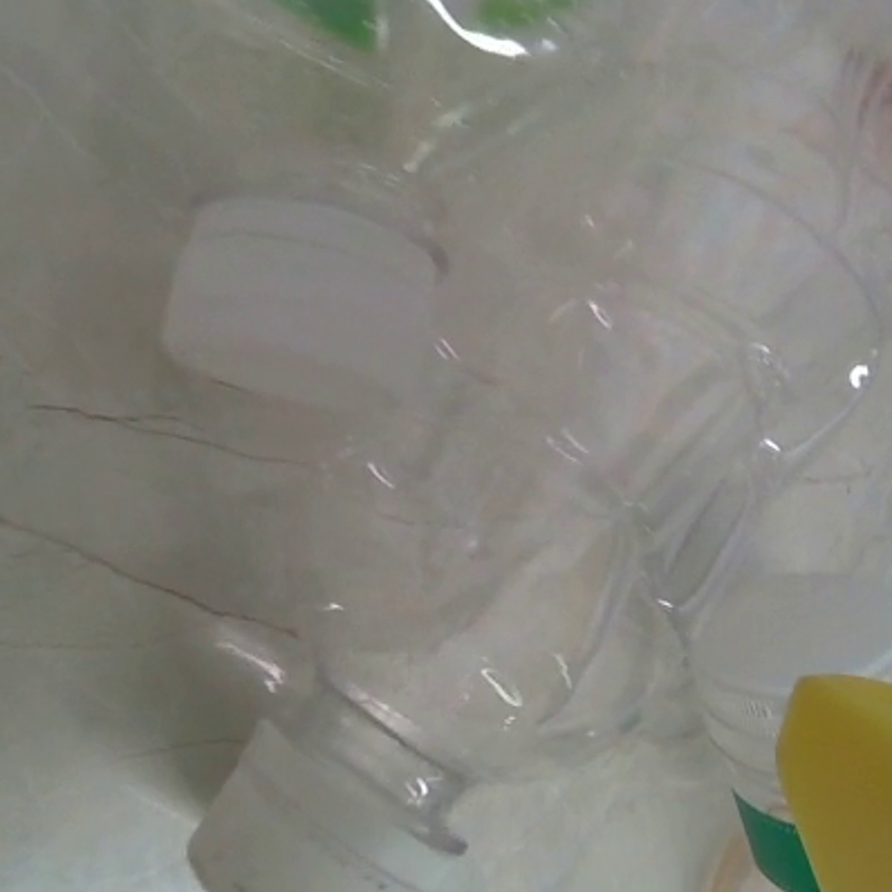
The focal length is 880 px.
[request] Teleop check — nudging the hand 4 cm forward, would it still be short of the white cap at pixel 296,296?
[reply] No.
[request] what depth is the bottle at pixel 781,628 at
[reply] Approx. 16.1 cm.
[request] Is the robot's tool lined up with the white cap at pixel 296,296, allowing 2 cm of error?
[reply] No.
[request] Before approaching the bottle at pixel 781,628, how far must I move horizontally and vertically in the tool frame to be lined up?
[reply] Right by 8.2 cm, down by 3.8 cm.
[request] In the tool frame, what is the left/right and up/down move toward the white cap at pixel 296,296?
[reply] Left by 0.5 cm, up by 3.9 cm.
